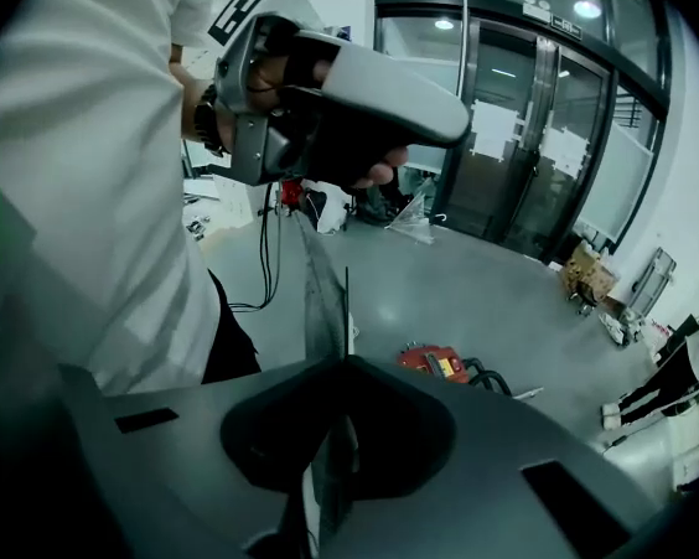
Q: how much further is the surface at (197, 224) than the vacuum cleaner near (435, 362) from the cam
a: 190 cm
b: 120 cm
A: a
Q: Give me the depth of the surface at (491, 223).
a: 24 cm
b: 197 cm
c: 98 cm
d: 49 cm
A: b
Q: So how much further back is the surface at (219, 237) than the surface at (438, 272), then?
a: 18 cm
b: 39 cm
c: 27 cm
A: c
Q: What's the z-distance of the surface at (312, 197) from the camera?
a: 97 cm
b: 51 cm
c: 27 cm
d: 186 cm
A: d
